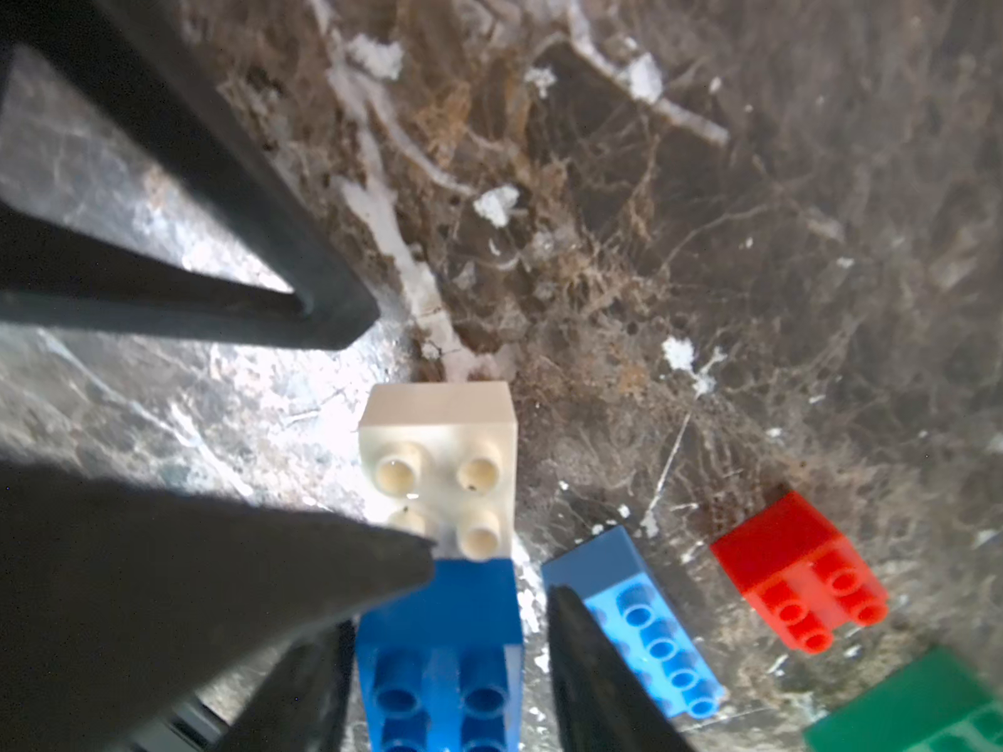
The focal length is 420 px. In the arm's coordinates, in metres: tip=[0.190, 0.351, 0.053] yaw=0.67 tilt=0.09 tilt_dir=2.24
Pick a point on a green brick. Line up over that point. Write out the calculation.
Green brick: at (929, 711)
Spot straight below the gripper: (452, 615)
Error right in the image ≈ 0.177 m
Error up in the image ≈ -0.083 m
Image right, in the arm's axes = (cos(yaw), sin(yaw)) = (cos(0.67), sin(0.67)) = (0.784, 0.621)
Image up, in the arm's axes = (-sin(yaw), cos(yaw)) = (-0.621, 0.784)
Move = error right * image right + error up * image up = 0.177 * (0.784, 0.621) + (-0.083) * (-0.621, 0.784) = (0.190, 0.045) m
Goal = tip + move = (0.190, 0.351) + (0.190, 0.045) = (0.380, 0.396) m
Length of the move = sqrt(0.190^2 + 0.045^2) = 0.195 m
Lined up before the move (within 0.02 m)? 0.195 >= 0.02, so no
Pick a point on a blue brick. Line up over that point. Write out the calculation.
Blue brick: at (603, 570)
Spot straight below the gripper: (452, 615)
Error right in the image ≈ 0.047 m
Error up in the image ≈ -0.018 m (measured in the arm's xy plane; from this camera angle, the point appears above the landing spot)
Image right, in the arm's axes = (cos(yaw), sin(yaw)) = (cos(0.67), sin(0.67)) = (0.784, 0.621)
Image up, in the arm's axes = (-sin(yaw), cos(yaw)) = (-0.621, 0.784)
Move = error right * image right + error up * image up = 0.047 * (0.784, 0.621) + (-0.018) * (-0.621, 0.784) = (0.048, 0.015) m
Goal = tip + move = (0.190, 0.351) + (0.048, 0.015) = (0.238, 0.366) m
Length of the move = sqrt(0.048^2 + 0.015^2) = 0.050 m
Lined up before the move (within 0.02 m)? 0.050 >= 0.02, so no
